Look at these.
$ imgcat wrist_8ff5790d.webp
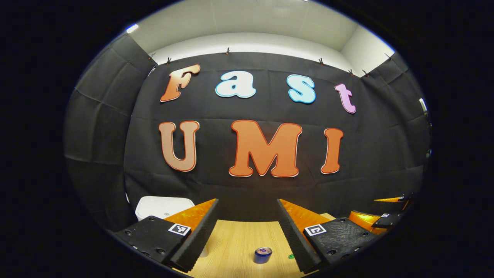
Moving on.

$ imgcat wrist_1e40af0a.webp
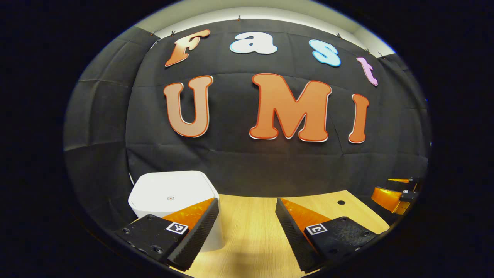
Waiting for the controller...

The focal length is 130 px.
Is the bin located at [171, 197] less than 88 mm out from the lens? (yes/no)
no

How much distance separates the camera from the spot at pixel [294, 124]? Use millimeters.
518

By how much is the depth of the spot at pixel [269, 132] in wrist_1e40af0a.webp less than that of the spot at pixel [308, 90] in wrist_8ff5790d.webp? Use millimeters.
128

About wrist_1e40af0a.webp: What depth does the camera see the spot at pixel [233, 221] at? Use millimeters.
483

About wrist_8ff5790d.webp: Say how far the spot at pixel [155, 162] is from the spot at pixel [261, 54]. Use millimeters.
1197

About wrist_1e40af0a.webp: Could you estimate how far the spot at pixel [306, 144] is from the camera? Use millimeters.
541

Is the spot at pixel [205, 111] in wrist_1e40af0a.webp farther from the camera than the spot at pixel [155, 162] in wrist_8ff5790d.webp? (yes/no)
no

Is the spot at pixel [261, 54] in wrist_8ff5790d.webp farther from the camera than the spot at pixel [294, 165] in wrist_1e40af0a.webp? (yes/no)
yes

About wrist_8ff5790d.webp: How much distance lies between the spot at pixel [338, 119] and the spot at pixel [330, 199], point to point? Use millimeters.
636

